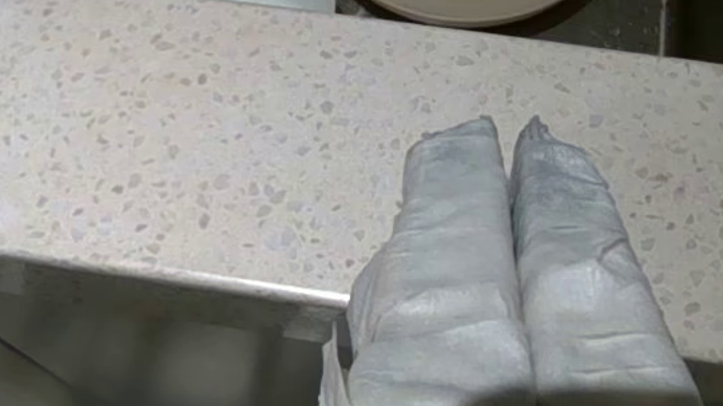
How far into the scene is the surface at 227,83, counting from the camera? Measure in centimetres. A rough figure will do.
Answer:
Looks like 29 centimetres.
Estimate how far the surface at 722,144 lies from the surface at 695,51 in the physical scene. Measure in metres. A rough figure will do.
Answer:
It's about 0.27 metres.
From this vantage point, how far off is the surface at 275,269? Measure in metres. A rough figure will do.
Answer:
That's 0.26 metres.
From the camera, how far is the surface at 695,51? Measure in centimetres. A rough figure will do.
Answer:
I'd estimate 52 centimetres.
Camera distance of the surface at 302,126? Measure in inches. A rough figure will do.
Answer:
Its depth is about 11 inches.
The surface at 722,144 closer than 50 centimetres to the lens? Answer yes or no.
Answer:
yes
